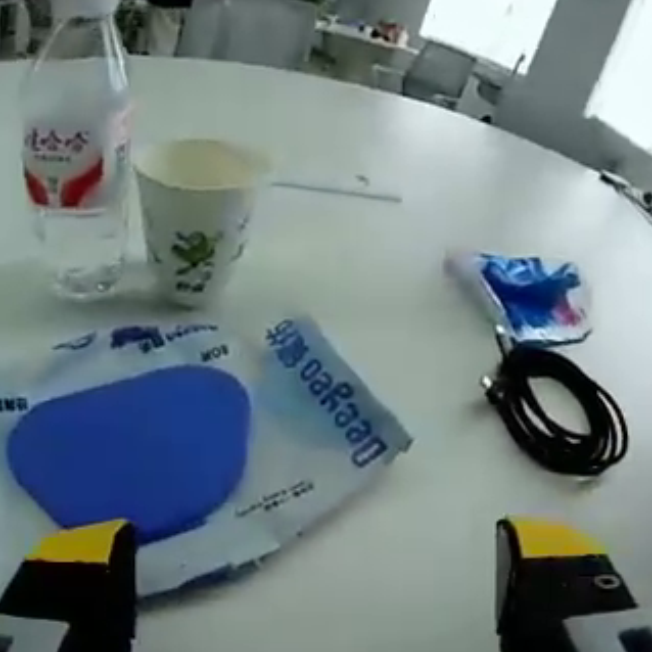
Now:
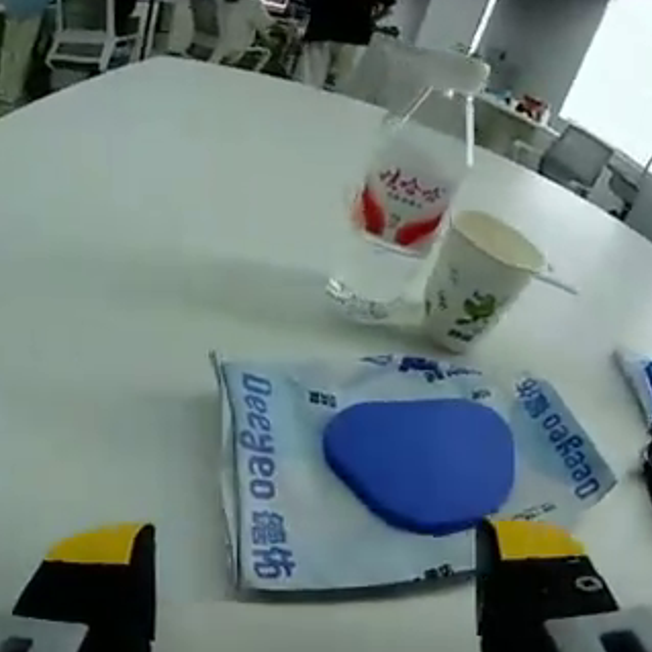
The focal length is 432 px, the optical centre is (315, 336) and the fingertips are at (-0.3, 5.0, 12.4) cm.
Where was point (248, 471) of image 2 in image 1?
out of view
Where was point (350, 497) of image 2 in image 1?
[36, 509]
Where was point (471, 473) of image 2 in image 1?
[190, 456]
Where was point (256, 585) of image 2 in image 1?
out of view
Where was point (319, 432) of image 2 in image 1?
[4, 441]
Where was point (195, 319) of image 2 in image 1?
out of view
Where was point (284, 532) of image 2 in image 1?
out of view
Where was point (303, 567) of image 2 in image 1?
out of view
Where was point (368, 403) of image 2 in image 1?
[60, 398]
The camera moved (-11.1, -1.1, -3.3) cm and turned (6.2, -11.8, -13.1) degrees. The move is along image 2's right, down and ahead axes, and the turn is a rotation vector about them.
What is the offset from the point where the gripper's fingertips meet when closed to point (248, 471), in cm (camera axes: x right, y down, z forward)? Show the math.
Match in image 1: out of view, so can't triangulate
Depth ≈ 16.2 cm
Right of the camera ≈ -2.6 cm
Down from the camera ≈ 5.3 cm
From the fingertips = (right, down, depth) - fingertips = (-2.6, 5.3, 16.2) - (-0.3, 5.0, 12.4) = (-2.3, 0.3, 3.8) cm
If I closed now, would that point be between the fingertips? no
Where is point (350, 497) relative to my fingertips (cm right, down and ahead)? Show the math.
Match in image 1: (36, 509)
Lens distortion: too large to triangulate
Depth ≈ 17.9 cm
Right of the camera ≈ 1.5 cm
Down from the camera ≈ 7.0 cm
From the fingertips = (right, down, depth) - fingertips = (1.5, 7.0, 17.9) - (-0.3, 5.0, 12.4) = (1.8, 2.0, 5.5) cm
If I closed now, would that point be between the fingertips? no
